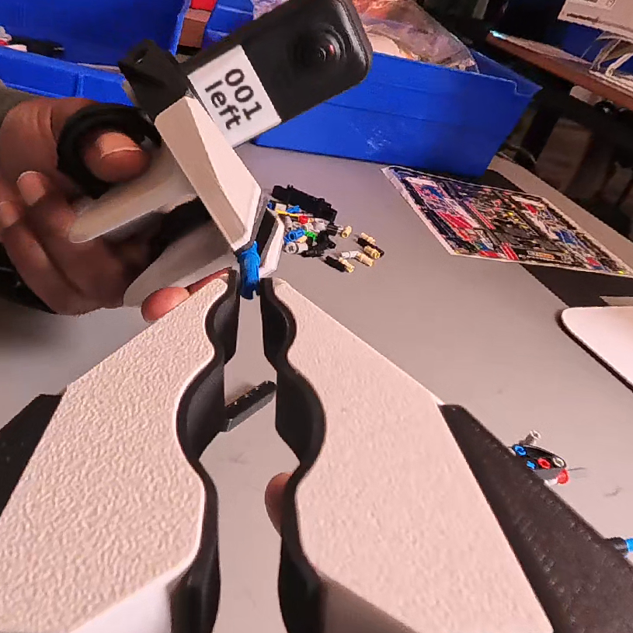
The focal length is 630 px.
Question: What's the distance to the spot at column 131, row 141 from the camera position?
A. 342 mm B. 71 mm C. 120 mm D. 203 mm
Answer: D. 203 mm

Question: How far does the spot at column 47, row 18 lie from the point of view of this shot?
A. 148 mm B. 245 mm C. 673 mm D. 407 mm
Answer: C. 673 mm

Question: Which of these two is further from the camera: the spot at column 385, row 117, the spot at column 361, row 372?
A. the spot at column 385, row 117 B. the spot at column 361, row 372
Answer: A. the spot at column 385, row 117

